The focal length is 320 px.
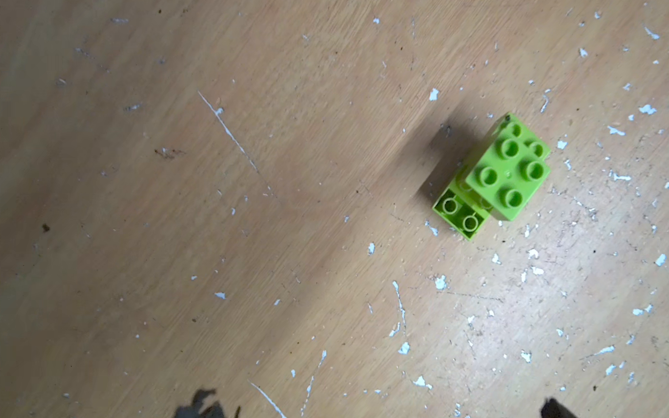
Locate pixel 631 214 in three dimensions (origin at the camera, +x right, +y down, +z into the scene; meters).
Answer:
(0.202, 0.003, 0.193)

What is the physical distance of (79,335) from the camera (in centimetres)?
24.0

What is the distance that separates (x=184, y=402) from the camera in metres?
0.23

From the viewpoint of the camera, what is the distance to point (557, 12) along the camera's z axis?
7.92 inches

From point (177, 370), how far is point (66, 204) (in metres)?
0.13

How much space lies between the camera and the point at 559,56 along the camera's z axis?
20.1 centimetres

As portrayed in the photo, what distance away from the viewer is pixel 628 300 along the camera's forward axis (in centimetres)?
19.2

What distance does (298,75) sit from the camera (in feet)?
0.73

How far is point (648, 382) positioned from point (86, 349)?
0.40 m

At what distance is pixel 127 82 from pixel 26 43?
0.07 m

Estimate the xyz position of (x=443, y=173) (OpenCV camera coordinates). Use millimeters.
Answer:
(74, -22, 210)

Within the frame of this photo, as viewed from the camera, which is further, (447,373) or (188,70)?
(188,70)

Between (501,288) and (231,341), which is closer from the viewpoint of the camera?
(501,288)

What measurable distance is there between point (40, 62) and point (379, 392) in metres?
0.30

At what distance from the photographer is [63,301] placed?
0.24 metres

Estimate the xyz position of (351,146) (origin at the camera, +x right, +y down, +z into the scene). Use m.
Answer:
(0.013, -0.038, 0.217)

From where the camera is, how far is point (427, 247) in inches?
8.29

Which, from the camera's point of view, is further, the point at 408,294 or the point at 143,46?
the point at 143,46

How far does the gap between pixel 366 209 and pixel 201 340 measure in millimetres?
142

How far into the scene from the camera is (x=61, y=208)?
9.49 inches

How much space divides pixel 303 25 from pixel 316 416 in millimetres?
247
